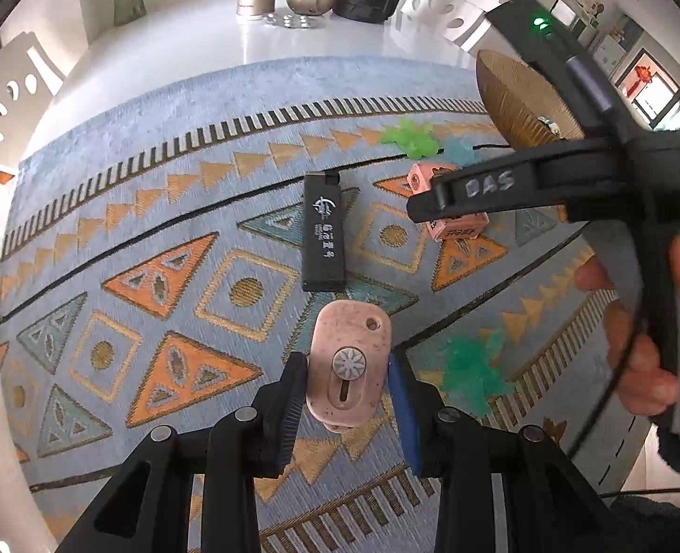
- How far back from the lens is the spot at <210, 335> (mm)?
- About 138 mm from the camera.
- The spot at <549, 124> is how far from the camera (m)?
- About 0.277 m from the camera.
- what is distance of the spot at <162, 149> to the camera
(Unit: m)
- I'd estimate 0.181 m.
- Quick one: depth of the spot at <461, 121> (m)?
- The camera is 0.266 m from the spot at <461, 121>.
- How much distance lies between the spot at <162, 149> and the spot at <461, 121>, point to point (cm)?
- Approximately 29.5 cm.
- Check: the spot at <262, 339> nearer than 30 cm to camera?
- Yes
